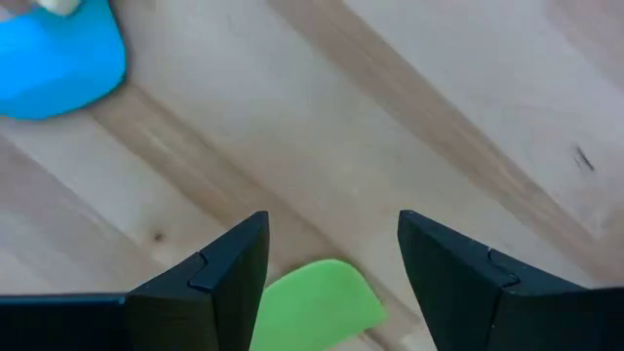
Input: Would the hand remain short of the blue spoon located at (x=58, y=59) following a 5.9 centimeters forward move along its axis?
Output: no
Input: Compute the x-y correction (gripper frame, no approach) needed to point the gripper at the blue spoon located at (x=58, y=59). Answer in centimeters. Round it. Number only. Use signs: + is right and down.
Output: [-11, -5]
